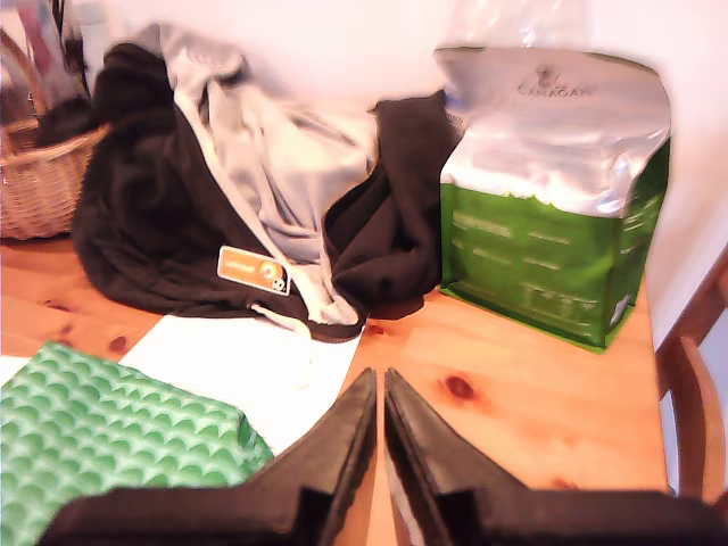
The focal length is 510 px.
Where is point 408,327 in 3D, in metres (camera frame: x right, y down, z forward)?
(0.037, 0.051, 0.514)

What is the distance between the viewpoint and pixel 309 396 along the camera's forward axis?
0.44 meters

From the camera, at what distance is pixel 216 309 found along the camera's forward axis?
1.760ft

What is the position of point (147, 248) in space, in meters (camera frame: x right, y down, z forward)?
(-0.259, -0.032, 0.596)

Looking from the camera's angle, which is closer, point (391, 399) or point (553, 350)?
point (391, 399)

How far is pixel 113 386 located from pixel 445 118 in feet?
1.42

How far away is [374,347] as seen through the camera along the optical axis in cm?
48.8

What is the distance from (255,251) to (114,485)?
1.014 ft

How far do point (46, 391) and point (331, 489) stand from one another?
15.14 inches

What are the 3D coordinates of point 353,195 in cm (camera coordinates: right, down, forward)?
(-2.0, -8.8, 55.6)

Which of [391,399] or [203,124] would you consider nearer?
[391,399]

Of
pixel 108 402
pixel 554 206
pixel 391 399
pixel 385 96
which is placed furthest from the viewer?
pixel 385 96

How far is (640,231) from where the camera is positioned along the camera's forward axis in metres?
0.46

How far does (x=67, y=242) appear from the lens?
67.8 cm

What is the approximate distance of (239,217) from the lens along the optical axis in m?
0.59

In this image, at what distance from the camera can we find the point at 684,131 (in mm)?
657

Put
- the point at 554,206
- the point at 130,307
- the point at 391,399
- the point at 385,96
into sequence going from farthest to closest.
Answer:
1. the point at 385,96
2. the point at 130,307
3. the point at 554,206
4. the point at 391,399

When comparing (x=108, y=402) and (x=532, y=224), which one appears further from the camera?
(x=532, y=224)

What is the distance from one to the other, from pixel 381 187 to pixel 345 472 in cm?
48.5

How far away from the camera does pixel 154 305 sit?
1.784ft

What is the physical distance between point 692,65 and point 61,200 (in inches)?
31.08

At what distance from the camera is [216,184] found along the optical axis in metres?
0.59

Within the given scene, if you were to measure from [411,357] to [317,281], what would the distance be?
14.3 cm
